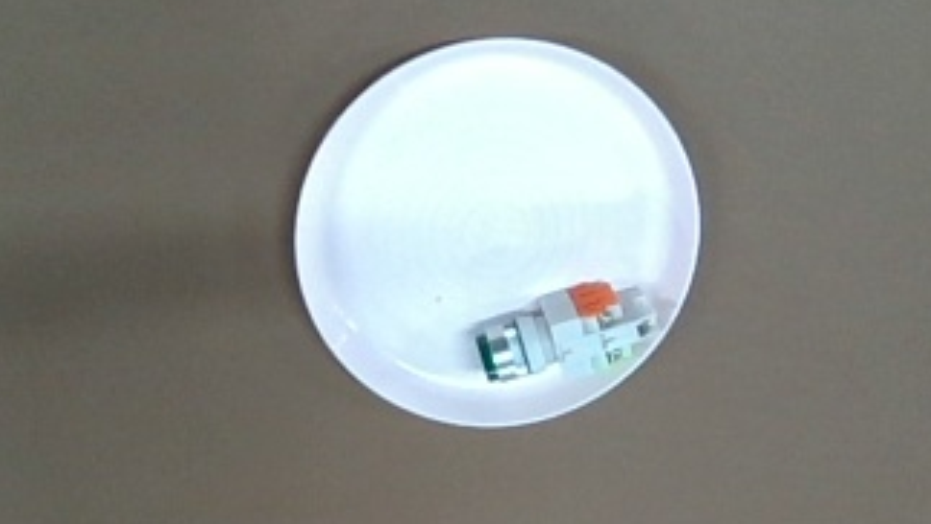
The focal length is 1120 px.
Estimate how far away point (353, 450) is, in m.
0.564
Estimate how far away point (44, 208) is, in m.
0.503
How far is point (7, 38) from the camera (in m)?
0.472
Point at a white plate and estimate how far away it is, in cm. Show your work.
Position in the image: (505, 171)
Edge pixels: (298, 231), (698, 231)
Apparent size = 698 − 298 = 400 px
Physical size ≈ 18.5 cm
Depth = focal length × physical size ÷ apparent size = 1120 × 18.5 ÷ 400 = 51.8 cm
